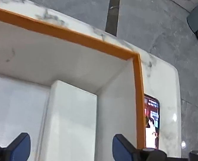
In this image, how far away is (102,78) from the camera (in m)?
0.27

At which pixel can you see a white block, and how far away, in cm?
(70, 132), 24.7 cm

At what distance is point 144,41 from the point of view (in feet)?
3.66

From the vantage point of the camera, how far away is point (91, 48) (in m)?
0.22

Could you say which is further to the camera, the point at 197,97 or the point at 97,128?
the point at 197,97

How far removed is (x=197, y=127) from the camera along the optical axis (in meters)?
1.01

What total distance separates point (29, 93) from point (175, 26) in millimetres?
1267

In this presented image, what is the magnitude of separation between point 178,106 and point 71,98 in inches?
9.00

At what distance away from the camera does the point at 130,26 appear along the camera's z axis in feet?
3.67

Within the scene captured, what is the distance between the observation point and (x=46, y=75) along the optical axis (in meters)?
0.27

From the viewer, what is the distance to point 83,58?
0.24 meters

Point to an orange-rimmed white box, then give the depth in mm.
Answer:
(35, 25), 196 mm

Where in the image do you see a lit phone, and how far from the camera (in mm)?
(152, 120), 339 mm

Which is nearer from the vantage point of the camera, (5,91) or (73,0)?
(5,91)

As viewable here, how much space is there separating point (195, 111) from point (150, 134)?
847 millimetres

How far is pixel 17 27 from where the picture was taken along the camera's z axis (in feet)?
0.65

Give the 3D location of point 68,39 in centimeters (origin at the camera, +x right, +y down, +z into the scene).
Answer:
(-2.9, -4.0, 21.3)

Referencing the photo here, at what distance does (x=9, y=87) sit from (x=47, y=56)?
73mm

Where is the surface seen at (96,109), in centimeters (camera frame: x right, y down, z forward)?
(-0.3, 3.8, 29.1)

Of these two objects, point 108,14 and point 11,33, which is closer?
point 11,33
